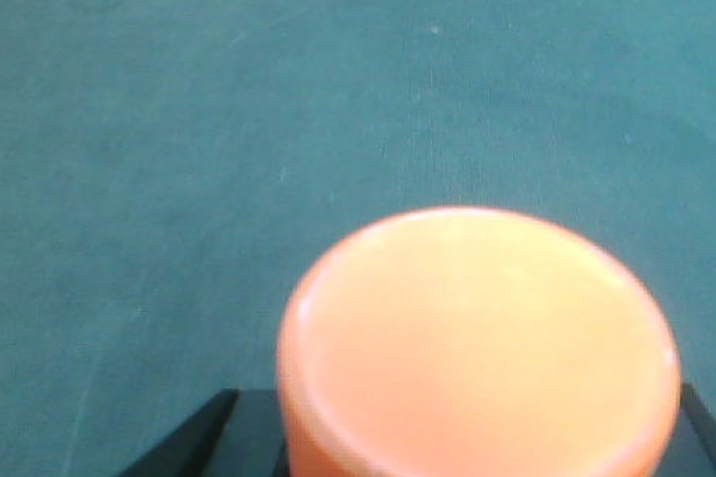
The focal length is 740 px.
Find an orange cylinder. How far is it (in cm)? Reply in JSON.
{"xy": [479, 384], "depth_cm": 7.9}
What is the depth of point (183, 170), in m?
0.490
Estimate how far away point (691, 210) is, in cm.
48.7
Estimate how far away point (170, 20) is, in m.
0.586
